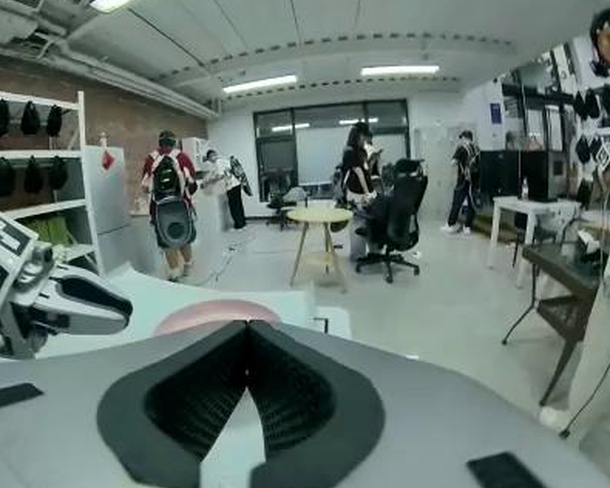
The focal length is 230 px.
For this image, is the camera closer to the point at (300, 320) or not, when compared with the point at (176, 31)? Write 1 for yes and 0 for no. 1
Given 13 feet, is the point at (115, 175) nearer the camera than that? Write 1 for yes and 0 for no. 1
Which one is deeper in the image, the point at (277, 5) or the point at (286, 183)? the point at (286, 183)
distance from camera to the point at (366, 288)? about 7.7 feet
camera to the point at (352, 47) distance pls about 8.6 feet
